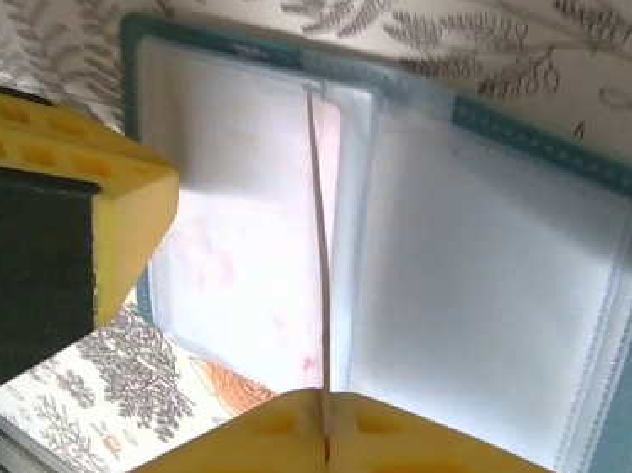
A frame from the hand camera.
Question: What's the as-the-crow-flies distance from point (213,78) to point (432,47) (meters)? Round it.
Answer: around 0.06 m

Question: Between point (236,393) and point (213,78), which is further from where the shot was taken?
Answer: point (236,393)

Question: Is the camera more than 0.13 m away from point (26,10)?
Answer: yes

Question: How distant is point (26,10) from point (290,137) (meters)? Round it.
Answer: around 0.11 m

Question: Is the distance from the camera to point (290,137) greater than the distance to point (563,196)?
Answer: yes

Question: What's the range from the camera to point (432,47) (meters)? Round it.
Answer: around 0.14 m

